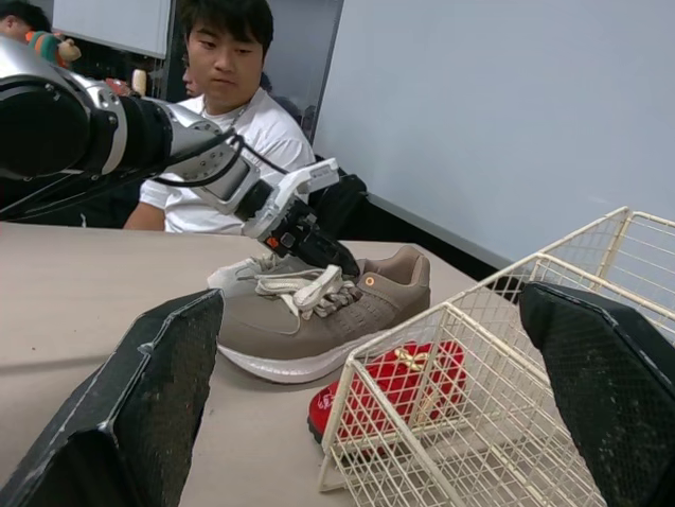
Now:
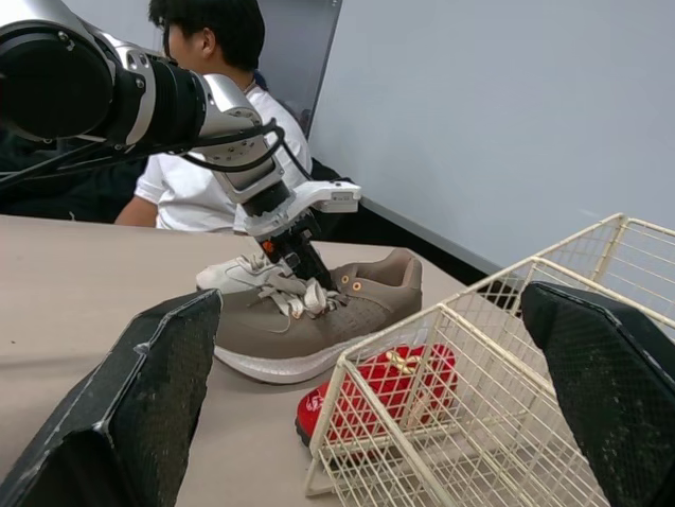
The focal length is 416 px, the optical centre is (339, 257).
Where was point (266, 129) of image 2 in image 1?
moved
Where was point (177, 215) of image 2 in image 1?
[186, 216]
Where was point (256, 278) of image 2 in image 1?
[265, 279]
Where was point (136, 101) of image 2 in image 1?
moved
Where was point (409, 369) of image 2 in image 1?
[418, 366]
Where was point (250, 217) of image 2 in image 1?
moved
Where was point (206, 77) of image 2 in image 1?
moved
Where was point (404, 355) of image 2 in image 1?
[412, 353]
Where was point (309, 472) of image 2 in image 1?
[322, 468]
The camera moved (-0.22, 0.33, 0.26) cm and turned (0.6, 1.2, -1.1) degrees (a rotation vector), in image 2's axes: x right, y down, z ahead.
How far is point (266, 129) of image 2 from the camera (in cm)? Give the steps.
In image 1: it moved, so can't triangulate
Estimated depth ≈ 34.5 cm
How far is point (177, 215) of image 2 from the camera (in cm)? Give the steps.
In image 1: (186, 216)
Lens distortion: small
Without the rotation = (186, 216) rotated by (-0.6, -1.2, 1.1) degrees = (177, 217)
Disparity in y = 217 - 215 = 2 px, too small to triangulate
Estimated depth ≈ 90.6 cm
